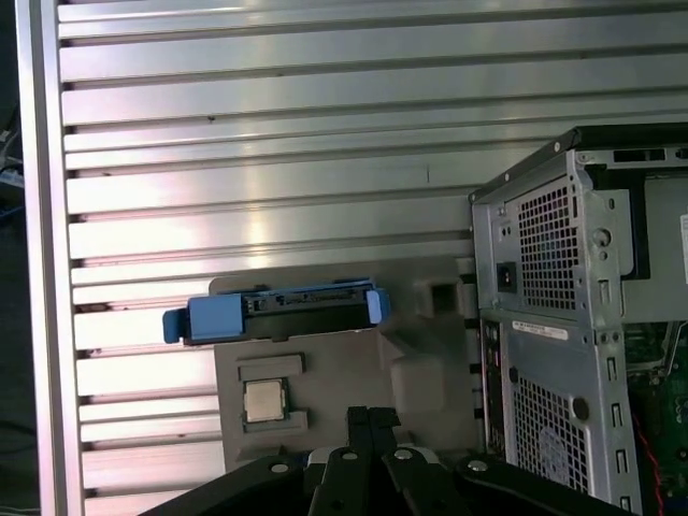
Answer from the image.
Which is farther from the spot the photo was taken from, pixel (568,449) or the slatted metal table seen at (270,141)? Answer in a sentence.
Of pixel (568,449) and the slatted metal table seen at (270,141), the camera is farther from the slatted metal table seen at (270,141).
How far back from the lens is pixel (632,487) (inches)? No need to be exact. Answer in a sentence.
The camera sees pixel (632,487) at a depth of 8 in.
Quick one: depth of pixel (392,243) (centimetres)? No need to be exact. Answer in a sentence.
The estimated depth of pixel (392,243) from the camera is 38 cm.
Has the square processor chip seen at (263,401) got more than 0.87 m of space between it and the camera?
no
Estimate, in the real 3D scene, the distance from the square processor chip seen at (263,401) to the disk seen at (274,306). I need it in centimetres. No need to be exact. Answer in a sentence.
The segment joining the square processor chip seen at (263,401) and the disk seen at (274,306) has a length of 17 cm.
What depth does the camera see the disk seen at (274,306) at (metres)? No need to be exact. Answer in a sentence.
The disk seen at (274,306) sits 0.22 m from the camera.
